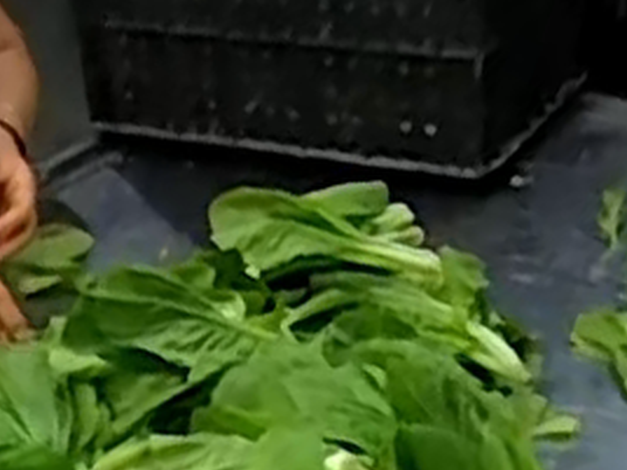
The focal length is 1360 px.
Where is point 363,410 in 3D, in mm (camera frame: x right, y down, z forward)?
(23, 79, 613)

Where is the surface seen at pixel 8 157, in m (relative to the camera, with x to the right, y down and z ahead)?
(-0.254, -0.064, 1.125)

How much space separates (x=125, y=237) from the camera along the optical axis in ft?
4.066

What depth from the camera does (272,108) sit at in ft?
4.360

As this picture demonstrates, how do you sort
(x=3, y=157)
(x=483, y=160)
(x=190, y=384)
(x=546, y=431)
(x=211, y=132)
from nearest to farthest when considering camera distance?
(x=190, y=384) < (x=546, y=431) < (x=3, y=157) < (x=483, y=160) < (x=211, y=132)

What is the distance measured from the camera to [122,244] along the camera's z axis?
1237mm

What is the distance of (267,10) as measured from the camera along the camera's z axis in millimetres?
1265

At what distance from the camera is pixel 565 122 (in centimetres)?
140.4

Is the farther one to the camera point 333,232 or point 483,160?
point 483,160

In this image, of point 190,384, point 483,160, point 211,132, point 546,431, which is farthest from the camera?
point 211,132

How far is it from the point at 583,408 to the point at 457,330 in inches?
4.12

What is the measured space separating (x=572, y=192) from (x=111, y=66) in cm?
49.7

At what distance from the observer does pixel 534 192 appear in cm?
124.8

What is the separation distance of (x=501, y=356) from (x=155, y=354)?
0.247 meters

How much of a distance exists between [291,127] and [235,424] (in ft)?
2.017

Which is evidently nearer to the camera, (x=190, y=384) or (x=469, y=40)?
(x=190, y=384)

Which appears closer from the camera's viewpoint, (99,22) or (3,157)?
(3,157)

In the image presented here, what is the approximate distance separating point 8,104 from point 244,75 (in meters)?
0.230

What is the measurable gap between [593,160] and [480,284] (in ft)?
1.295

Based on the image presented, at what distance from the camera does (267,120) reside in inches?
52.84

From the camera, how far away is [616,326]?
0.976 metres

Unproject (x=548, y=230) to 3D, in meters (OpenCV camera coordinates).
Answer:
(0.200, -0.004, 1.155)

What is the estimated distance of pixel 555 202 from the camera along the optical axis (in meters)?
1.210
